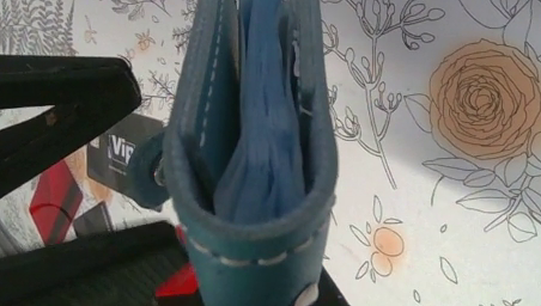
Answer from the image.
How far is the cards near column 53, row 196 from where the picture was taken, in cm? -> 39.3
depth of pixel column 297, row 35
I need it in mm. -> 72
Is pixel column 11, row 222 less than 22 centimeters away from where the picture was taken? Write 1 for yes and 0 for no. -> 0
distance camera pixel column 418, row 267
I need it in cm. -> 19.4
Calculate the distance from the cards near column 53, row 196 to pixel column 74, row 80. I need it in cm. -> 30.0
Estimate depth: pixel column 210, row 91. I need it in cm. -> 6.4
